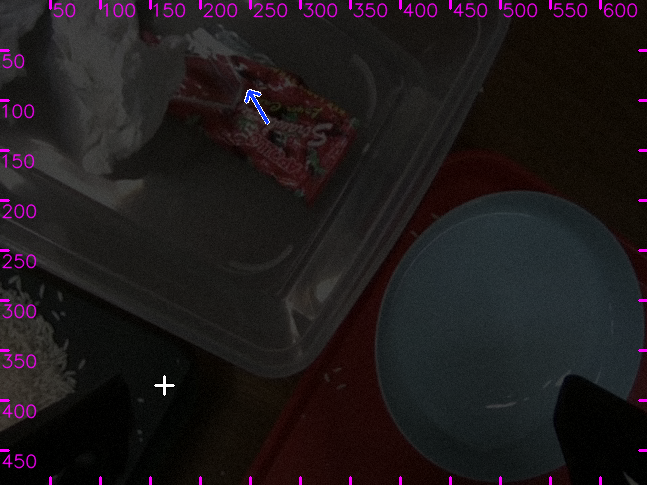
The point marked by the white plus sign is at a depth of 26.2 cm.
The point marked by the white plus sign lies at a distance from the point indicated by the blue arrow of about 17.5 cm.
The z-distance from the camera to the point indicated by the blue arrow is 23.4 cm.
